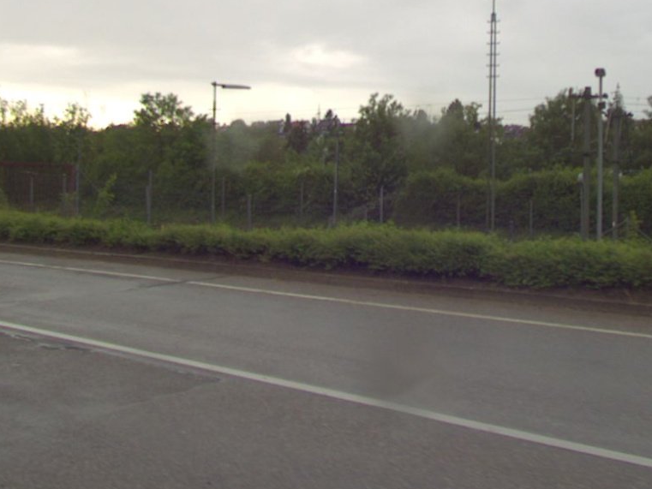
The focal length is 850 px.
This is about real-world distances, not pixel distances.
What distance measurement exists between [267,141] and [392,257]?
67264 mm

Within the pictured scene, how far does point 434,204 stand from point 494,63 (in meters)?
22.5

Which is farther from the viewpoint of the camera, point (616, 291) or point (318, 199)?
point (318, 199)

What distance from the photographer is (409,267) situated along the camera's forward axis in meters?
11.2

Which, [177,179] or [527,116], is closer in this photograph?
[527,116]

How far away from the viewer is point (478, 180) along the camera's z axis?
61.2 metres

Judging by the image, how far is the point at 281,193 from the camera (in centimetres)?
6824

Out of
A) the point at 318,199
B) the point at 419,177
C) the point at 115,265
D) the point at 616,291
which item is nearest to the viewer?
the point at 616,291

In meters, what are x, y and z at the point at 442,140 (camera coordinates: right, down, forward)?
(9.37, -8.04, 67.43)

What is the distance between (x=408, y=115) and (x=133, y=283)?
6278cm

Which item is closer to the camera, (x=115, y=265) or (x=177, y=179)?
(x=115, y=265)

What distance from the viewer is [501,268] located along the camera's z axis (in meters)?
10.3

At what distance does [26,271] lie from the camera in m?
13.6

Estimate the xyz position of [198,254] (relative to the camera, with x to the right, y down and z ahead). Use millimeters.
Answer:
(-2030, 146, 13967)

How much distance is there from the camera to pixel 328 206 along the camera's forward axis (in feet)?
218

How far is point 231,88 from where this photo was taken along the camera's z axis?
1177 inches

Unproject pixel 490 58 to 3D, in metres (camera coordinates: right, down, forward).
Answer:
(7.66, -8.37, 38.75)

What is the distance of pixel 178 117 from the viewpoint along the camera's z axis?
80012mm

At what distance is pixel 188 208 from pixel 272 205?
355 inches

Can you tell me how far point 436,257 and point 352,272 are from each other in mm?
1506

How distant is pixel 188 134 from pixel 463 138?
24.7 meters

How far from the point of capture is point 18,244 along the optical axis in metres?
17.1

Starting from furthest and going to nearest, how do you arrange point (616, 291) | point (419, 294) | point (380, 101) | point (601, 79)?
point (380, 101) → point (601, 79) → point (419, 294) → point (616, 291)
